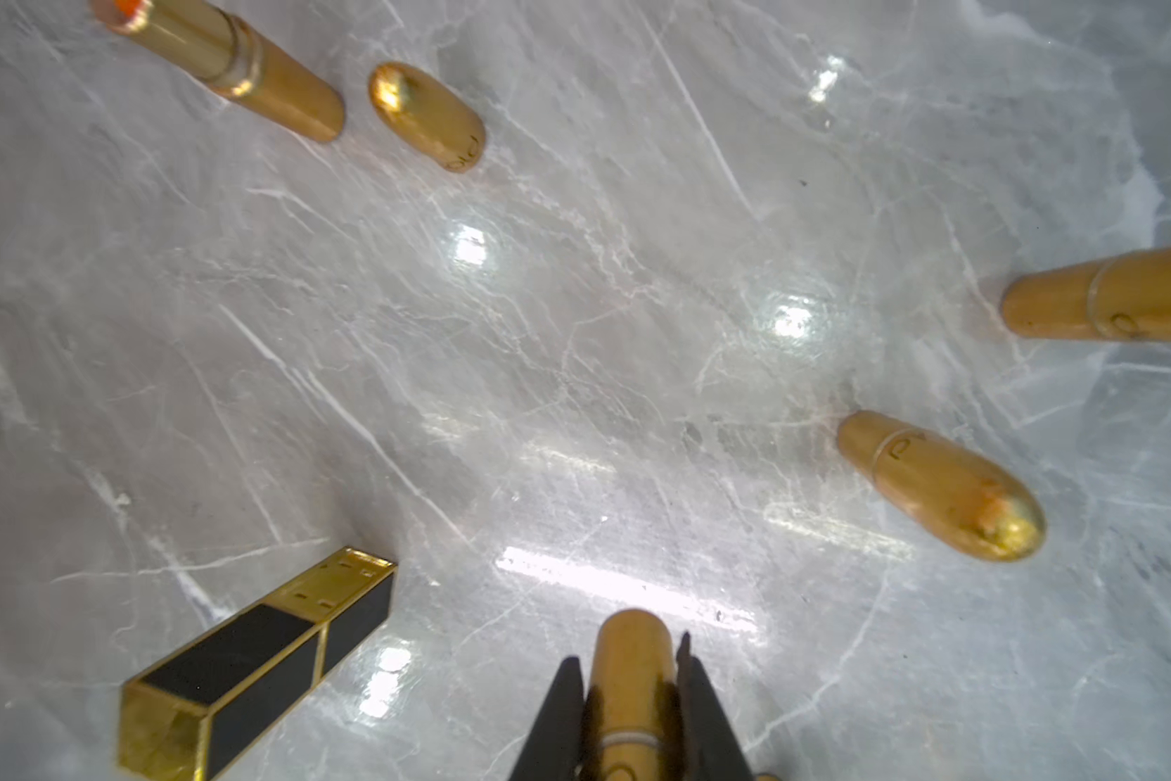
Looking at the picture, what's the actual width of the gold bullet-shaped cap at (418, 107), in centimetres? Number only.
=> 1.8
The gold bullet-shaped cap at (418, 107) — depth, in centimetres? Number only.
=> 12.5
